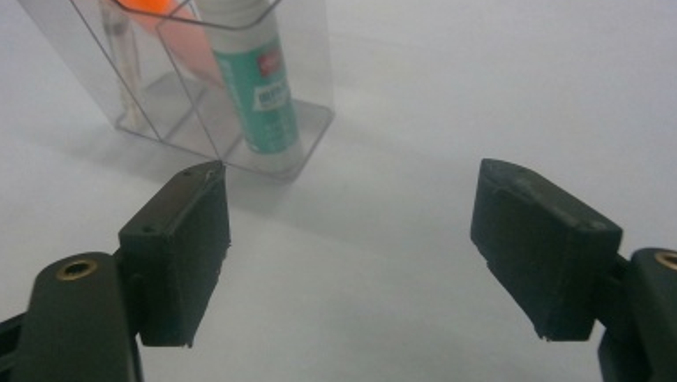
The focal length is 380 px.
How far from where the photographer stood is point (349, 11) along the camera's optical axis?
0.289 m

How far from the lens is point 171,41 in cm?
14.0

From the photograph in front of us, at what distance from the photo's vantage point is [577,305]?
2.97 inches

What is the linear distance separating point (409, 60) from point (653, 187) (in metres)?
0.146

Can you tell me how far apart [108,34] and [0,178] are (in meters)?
0.126

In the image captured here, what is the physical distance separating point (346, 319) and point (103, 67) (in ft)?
0.531

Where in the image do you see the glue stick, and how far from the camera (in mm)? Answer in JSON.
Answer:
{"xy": [260, 83], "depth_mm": 148}

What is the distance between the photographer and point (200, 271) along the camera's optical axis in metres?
0.079

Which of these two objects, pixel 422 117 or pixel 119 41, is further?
pixel 422 117

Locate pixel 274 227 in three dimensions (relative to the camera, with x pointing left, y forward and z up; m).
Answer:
(0.031, 0.180, -0.017)

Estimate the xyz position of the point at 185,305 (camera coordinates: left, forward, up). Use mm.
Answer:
(29, 72, -22)

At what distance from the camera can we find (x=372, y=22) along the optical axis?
27.8cm

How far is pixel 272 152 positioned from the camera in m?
0.184

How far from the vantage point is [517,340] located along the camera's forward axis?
0.146 meters

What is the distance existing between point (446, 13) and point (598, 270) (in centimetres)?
25.3

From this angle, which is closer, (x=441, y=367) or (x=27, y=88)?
(x=441, y=367)

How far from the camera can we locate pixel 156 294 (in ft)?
0.225
